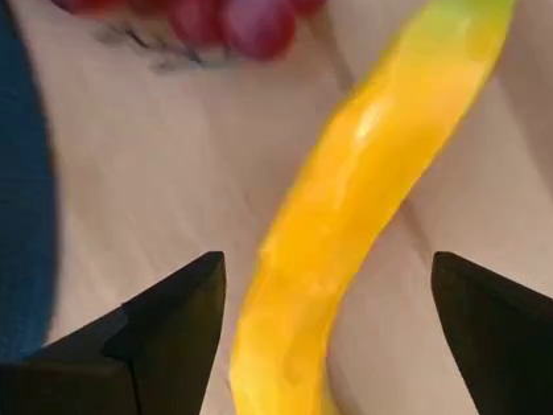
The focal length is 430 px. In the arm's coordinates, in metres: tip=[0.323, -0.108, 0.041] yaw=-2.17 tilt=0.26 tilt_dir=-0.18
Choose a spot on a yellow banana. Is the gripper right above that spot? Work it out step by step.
Yellow banana: at (360, 206)
Where the gripper would land: (338, 260)
Gap right in the picture ≈ 0.006 m
Gap up in the picture ≈ 0.016 m
Picture right, in the arm's axes = (cos(yaw), sin(yaw)) = (cos(-2.17), sin(-2.17)) = (-0.564, -0.826)
Picture up, in the arm's axes = (-sin(yaw), cos(yaw)) = (0.826, -0.564)
Move = gap right * picture right + gap up * picture up = 0.006 * (-0.564, -0.826) + 0.016 * (0.826, -0.564) = (0.010, -0.014) m
Target = tip + move = (0.323, -0.108) + (0.010, -0.014) = (0.333, -0.122) m
Length of the move = sqrt(0.010^2 + (-0.014)^2) = 0.017 m
Lined up (within 0.02 m)? 0.017 < 0.02, so yes
